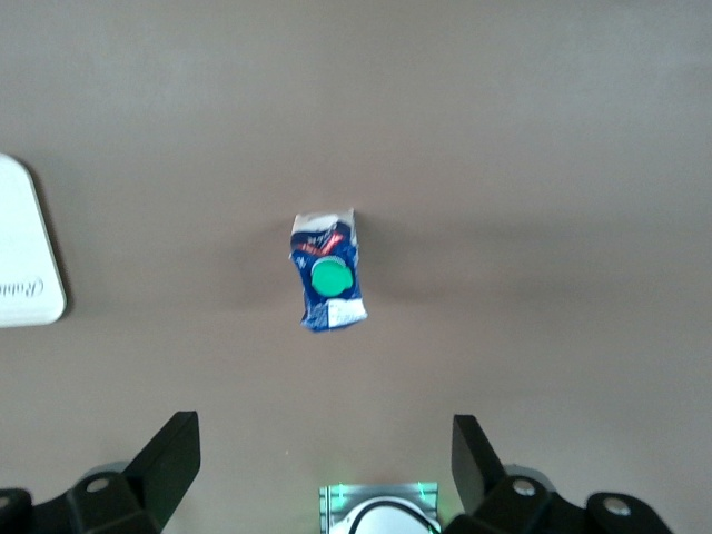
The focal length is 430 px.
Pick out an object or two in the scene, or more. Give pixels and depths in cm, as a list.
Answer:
- milk [329,284]: 37.9 cm

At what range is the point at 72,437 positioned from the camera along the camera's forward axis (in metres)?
0.647

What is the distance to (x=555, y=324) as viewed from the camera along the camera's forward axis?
2.037 ft

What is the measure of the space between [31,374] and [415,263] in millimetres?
568

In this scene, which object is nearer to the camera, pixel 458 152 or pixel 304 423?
pixel 458 152

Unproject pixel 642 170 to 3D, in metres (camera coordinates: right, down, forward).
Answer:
(0.370, -0.128, 0.556)

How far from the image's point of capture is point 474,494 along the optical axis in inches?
4.75

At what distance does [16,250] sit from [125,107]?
0.789 feet

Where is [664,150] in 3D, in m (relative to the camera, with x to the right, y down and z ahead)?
(0.394, -0.152, 0.549)

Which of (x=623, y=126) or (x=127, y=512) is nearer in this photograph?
(x=127, y=512)

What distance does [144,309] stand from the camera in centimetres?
58.7

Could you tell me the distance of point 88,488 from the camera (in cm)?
10.3

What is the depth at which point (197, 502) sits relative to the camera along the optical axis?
0.697 metres

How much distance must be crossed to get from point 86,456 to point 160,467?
69.3 centimetres

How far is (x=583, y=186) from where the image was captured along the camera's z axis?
0.559 metres

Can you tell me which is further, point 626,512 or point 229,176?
point 229,176

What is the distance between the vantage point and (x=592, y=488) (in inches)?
28.47

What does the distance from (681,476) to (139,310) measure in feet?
2.970
